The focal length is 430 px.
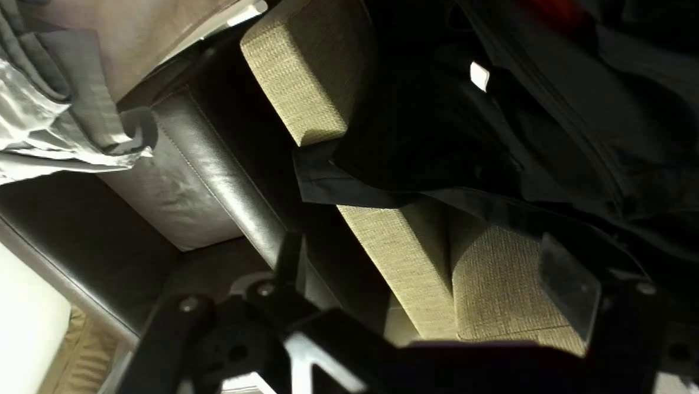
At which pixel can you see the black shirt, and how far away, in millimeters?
(422,132), 713 millimeters

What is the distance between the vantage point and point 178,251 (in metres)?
1.420

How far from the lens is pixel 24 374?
4.464 feet

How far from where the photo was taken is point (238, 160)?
2.551ft

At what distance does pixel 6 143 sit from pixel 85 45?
0.322 ft

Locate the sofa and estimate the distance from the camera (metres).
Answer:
[393, 256], 0.832 metres

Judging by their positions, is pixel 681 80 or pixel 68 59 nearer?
pixel 68 59

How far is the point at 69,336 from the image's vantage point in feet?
4.877

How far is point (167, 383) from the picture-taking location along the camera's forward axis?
0.081 meters

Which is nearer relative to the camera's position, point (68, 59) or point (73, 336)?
point (68, 59)

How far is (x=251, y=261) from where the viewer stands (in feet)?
3.884

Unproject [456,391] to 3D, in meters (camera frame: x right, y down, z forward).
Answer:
(0.018, 0.033, 0.073)

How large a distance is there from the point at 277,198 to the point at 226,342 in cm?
73.7

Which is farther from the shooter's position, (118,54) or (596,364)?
(118,54)

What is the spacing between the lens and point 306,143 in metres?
0.708

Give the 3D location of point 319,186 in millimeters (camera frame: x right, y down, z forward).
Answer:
(-51, -18, 724)

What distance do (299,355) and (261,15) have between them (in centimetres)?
64.2

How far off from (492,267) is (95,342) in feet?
4.617

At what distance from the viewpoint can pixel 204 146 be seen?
77.0cm
